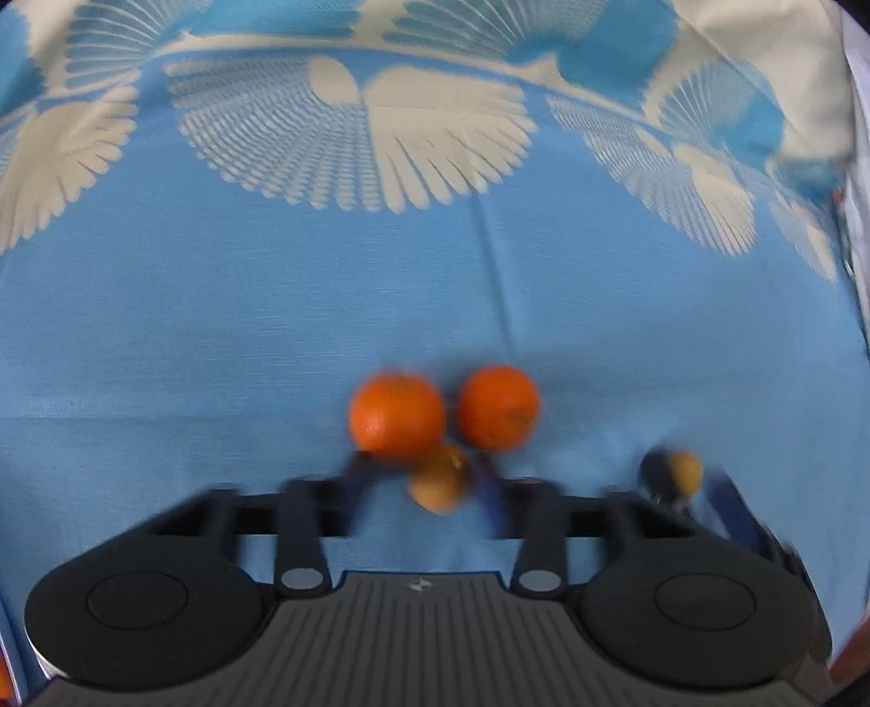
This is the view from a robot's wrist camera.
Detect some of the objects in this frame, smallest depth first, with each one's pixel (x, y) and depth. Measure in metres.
orange fruit: [399, 417]; 0.145 m
orange fruit: [438, 484]; 0.149 m
orange fruit: [498, 407]; 0.159 m
orange fruit: [687, 469]; 0.161 m

